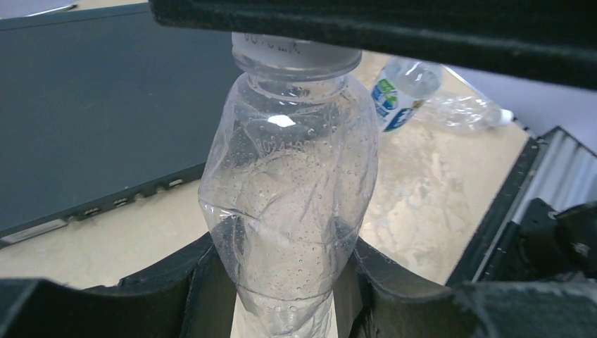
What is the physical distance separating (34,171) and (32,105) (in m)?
0.09

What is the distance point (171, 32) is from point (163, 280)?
0.46 m

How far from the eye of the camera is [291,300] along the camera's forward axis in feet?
0.31

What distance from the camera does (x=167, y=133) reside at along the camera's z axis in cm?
37.2

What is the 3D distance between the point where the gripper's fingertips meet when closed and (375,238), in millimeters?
299

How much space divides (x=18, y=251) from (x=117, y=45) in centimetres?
27.8

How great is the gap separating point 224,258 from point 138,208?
1.037 ft

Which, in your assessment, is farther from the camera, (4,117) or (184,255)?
(4,117)

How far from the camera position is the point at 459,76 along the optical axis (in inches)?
24.71

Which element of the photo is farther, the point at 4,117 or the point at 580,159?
the point at 580,159

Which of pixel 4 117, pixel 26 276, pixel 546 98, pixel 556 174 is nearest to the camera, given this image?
pixel 26 276

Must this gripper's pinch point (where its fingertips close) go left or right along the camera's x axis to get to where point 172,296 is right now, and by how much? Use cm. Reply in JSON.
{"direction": "left", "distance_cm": 2.0}

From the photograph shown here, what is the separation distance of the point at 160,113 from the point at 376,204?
0.32m

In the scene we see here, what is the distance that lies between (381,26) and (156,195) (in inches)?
15.32

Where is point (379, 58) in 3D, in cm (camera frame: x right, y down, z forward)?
(14.9, -21.6, 58.3)

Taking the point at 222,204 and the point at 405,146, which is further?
the point at 405,146

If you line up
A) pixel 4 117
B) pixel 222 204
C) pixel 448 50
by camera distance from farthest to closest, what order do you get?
pixel 4 117
pixel 222 204
pixel 448 50

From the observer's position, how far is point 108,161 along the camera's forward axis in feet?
1.12

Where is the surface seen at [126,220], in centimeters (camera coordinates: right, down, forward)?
(-21.0, 5.9, 35.9)

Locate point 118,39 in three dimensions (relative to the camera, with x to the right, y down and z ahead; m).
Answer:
(-0.255, -0.182, 0.417)

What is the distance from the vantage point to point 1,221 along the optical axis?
29.3 centimetres

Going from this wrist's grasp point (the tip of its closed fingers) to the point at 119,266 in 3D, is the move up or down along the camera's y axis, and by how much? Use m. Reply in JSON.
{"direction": "down", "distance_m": 0.083}

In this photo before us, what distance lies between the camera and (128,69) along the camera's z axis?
399mm

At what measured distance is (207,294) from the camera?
0.09 m

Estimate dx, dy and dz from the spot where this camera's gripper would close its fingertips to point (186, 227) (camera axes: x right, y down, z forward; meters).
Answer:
(-0.134, 0.046, 0.222)

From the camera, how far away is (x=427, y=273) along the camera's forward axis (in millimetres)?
413

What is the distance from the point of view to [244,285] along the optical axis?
0.10 metres
